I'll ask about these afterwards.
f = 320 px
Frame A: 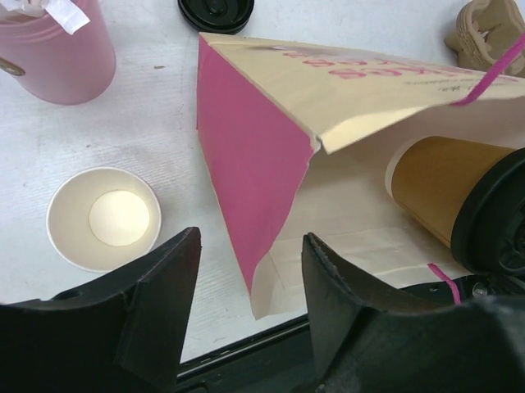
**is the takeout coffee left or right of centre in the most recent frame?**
right

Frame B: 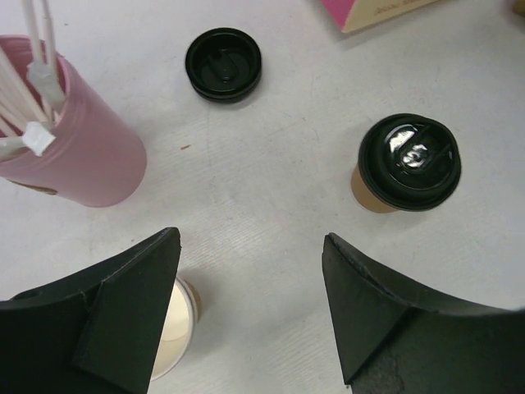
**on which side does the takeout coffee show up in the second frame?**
right

